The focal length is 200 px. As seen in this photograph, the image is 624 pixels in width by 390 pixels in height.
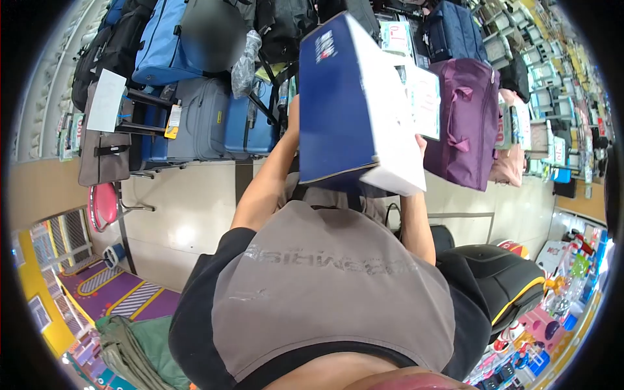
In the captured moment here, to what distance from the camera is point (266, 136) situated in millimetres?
810

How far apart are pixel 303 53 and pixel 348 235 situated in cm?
34.8

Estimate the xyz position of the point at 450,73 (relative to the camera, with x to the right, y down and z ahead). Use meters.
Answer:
(0.533, -0.473, 0.543)

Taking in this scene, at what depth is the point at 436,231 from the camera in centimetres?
160.5

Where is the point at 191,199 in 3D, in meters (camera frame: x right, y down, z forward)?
(-1.191, 0.057, 1.668)

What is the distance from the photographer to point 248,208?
36.1 cm

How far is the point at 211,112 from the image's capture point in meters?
0.800

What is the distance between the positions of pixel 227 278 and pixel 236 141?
2.432ft

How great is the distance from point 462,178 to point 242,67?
2.627 feet

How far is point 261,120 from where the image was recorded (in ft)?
2.611

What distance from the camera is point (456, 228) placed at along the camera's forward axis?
6.013 ft

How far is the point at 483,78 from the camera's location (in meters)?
0.464

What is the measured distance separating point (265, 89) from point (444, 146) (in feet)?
2.549

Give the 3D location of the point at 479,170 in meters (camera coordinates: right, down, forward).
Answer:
(0.640, -0.093, 0.581)

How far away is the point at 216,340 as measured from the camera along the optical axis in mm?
129

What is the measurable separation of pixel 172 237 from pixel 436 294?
7.839 feet

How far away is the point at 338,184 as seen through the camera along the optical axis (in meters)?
0.464

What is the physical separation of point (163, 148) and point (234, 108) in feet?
1.594
